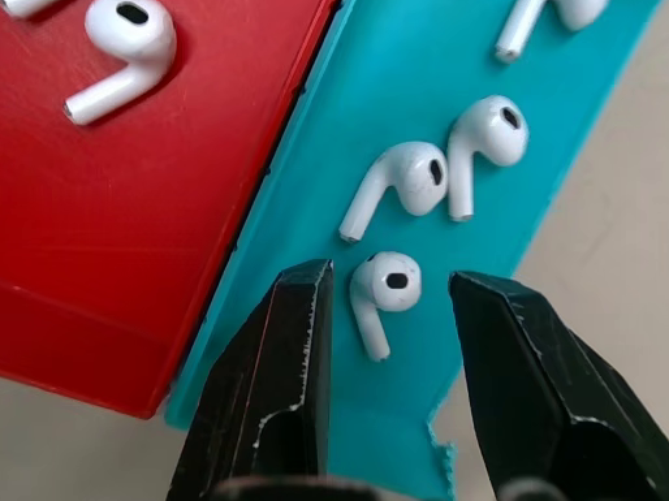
Question: Given the surface at (107, 80) and the surface at (302, 378), return the one farther from the camera.
Answer: The surface at (107, 80).

Question: i need the depth for the surface at (596, 367)
Answer: 6.6cm.

Question: I want to know how far the surface at (596, 367) is from the surface at (302, 378).
Answer: 3.9cm.

Question: How far back from the lens is the surface at (555, 271)?
Answer: 14.2cm.

Question: Estimate the distance from the camera to the surface at (612, 169).
Answer: 13.6cm.

Question: How far does the surface at (379, 167) lie from the point of view of this shot?
Answer: 12.3cm.

Question: From this vantage point, how far off is the surface at (596, 98)?
Answer: 12.9cm.

